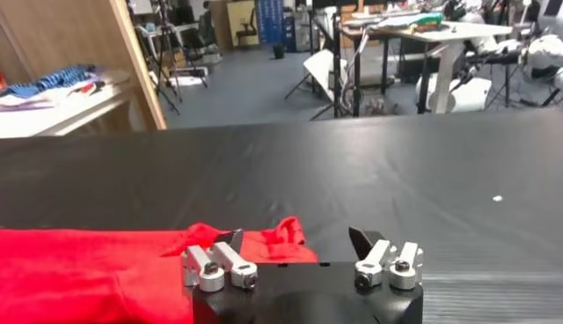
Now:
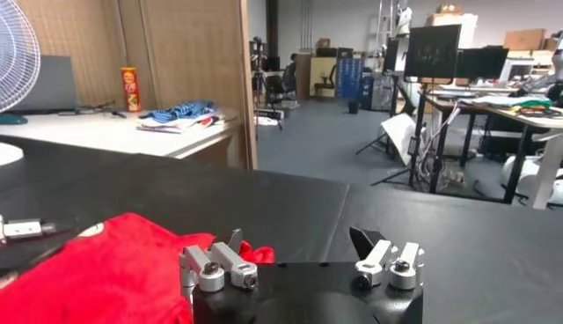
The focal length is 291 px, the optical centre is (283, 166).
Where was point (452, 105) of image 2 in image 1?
[361, 32]
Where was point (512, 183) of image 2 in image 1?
[422, 100]
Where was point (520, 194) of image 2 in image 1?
[430, 109]
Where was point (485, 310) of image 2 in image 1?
[331, 220]
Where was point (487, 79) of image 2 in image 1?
[396, 3]
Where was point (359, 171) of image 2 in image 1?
[289, 115]
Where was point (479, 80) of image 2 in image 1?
[389, 5]
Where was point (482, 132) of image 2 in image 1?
[397, 58]
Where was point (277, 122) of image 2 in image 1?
[201, 80]
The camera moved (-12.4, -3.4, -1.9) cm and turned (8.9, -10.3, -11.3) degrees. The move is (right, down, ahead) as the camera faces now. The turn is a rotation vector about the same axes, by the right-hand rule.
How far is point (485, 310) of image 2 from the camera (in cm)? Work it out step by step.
Match in image 1: (331, 220)
Lens distortion: small
With the camera's turn undone = (331, 220) rotated by (-8.9, 10.3, 11.3) degrees = (373, 287)
Shift in x = 373 - 485 = -112 px
Pixels from centre = 373 - 283 = 90 px
Depth = (focal length * move right - pixels from centre * move ahead) / shift = (291 * (-12.4) - 90 * (-1.9)) / (-112) = (-3608.4 - (-171)) / (-112) = -3437.4 / (-112) = 30.7 cm
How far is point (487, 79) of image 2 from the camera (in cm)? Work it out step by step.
Match in image 1: (396, 3)
Lens distortion: small
With the camera's turn undone = (396, 3) rotated by (-8.9, 10.3, 11.3) degrees = (478, 76)
Shift in x = 478 - 487 = -9 px, too small to triangulate
Depth by eye: about 317.9 cm
